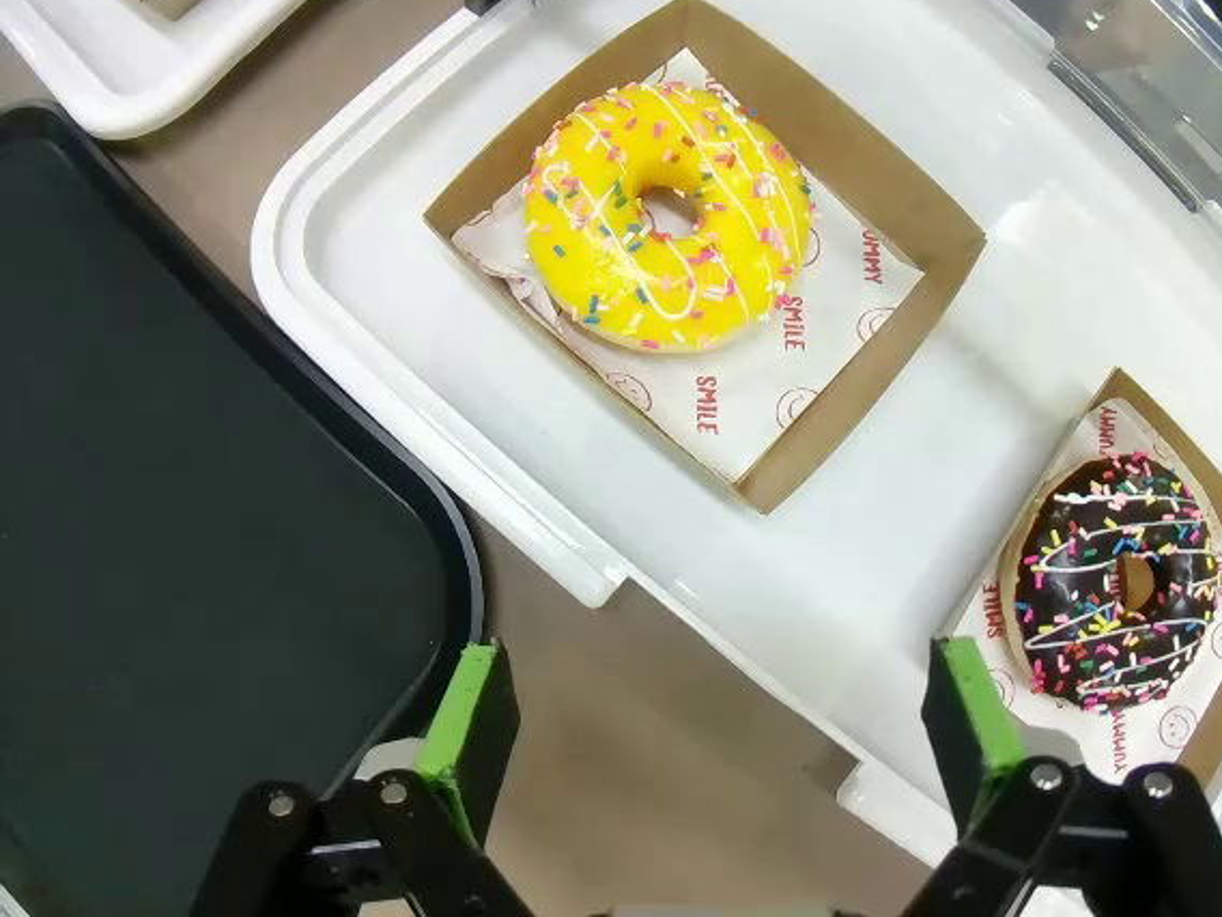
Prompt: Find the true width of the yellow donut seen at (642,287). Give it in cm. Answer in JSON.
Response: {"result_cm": 8.8}

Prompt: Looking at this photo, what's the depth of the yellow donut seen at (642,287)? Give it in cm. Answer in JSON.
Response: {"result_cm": 23.0}

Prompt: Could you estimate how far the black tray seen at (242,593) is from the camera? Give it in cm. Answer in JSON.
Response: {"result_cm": 23.1}

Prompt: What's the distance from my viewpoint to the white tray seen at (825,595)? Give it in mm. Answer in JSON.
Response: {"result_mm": 253}

